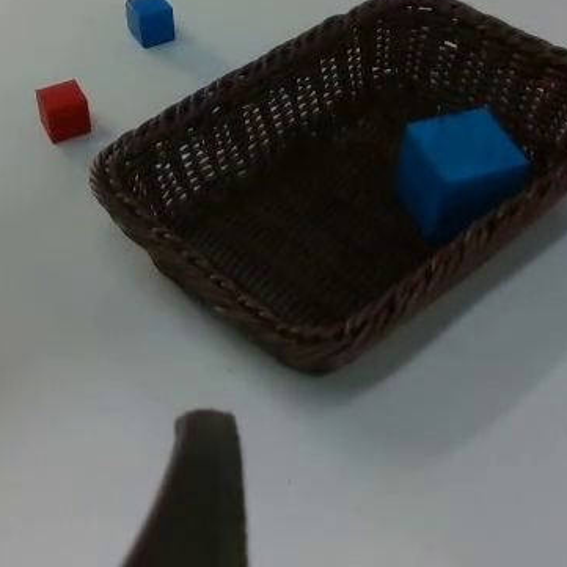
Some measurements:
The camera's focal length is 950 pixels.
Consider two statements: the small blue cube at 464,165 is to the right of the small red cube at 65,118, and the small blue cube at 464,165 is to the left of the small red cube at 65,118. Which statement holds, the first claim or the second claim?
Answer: the first claim
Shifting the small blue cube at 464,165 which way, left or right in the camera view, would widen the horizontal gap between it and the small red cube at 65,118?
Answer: right
